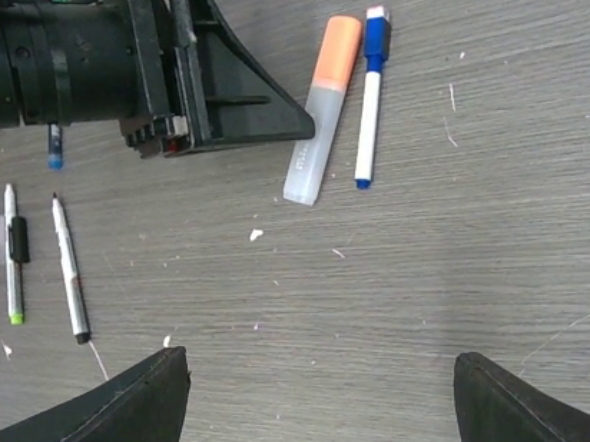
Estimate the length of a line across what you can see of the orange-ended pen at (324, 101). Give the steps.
True size ≈ 11.6 cm
Endpoints: (297, 202), (348, 17)
Size in the image = sqrt((348 - 297)^2 + (202 - 17)^2) = 192 px
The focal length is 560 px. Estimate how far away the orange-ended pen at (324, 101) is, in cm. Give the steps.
Distance = focal length * true size / size in the image = 560 * 11.6 / 192 = 33.8 cm
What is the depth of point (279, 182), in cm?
37.7
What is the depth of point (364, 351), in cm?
34.0
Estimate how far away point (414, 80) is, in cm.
33.7
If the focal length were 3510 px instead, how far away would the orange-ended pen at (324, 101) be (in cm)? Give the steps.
Distance = focal length * true size / size in the image = 3510 * 11.6 / 192 = 212.1 cm
